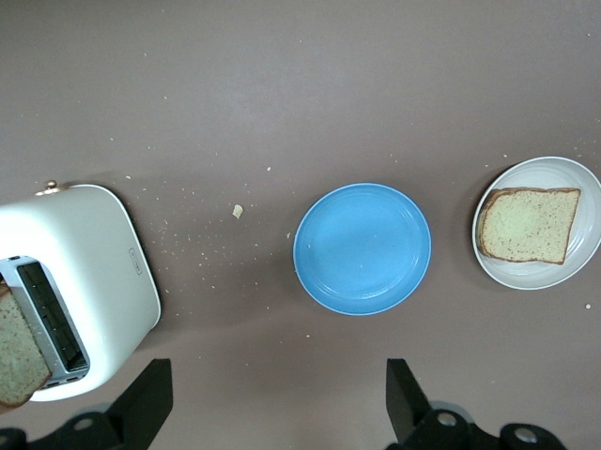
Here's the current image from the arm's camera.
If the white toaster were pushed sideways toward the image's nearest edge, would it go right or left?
left

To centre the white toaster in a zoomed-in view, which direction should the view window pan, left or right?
left

